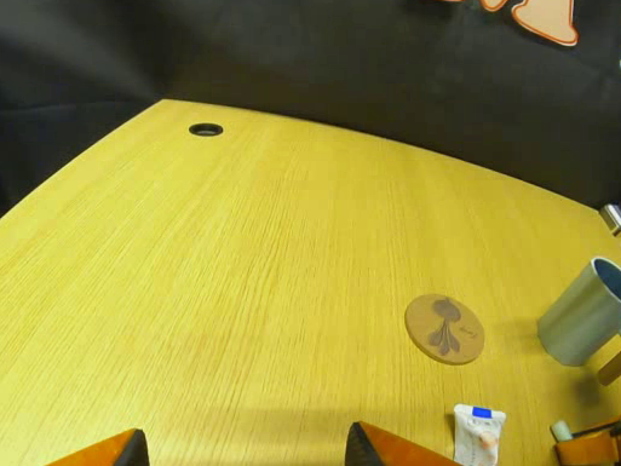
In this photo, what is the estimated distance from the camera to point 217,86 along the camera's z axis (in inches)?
25.30

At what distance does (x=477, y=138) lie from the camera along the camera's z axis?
66.6 centimetres

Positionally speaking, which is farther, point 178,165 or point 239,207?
point 178,165

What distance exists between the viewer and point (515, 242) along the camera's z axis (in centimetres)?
50.0

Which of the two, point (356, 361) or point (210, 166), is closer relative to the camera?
point (356, 361)

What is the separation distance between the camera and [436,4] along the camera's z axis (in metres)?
0.51

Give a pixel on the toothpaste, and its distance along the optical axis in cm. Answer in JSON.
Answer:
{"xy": [481, 437], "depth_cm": 23.4}

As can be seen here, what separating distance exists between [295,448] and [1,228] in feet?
1.20

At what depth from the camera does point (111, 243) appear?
1.079 feet

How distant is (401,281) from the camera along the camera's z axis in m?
0.38

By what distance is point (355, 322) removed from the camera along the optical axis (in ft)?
1.04

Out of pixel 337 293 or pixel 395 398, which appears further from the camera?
pixel 337 293

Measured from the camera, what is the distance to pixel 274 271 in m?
0.35

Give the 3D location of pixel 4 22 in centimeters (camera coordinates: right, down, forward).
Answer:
(-48.4, -44.0, 40.7)

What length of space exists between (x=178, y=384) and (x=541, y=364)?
0.34 m

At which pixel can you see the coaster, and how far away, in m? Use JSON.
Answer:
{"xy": [446, 329], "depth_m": 0.329}

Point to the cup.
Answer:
(588, 310)

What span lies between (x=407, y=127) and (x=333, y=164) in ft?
0.68

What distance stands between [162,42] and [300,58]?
0.799ft

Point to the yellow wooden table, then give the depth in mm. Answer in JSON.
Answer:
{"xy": [203, 293], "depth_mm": 306}

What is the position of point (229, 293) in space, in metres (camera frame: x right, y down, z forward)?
(-0.067, 0.057, 0.313)
